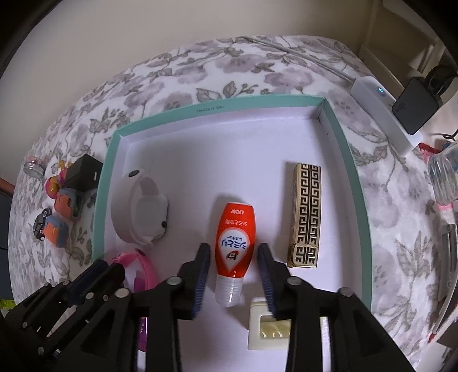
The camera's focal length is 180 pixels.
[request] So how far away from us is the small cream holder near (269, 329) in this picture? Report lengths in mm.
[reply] 91 millimetres
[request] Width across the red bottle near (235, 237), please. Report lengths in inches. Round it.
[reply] 1 inch
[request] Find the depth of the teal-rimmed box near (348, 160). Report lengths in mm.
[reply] 120 millimetres
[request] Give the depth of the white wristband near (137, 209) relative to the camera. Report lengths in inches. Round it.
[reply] 5 inches
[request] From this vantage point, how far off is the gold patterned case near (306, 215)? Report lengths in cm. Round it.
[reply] 12 centimetres
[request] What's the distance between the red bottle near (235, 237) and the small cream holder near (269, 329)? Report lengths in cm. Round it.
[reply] 7 centimetres
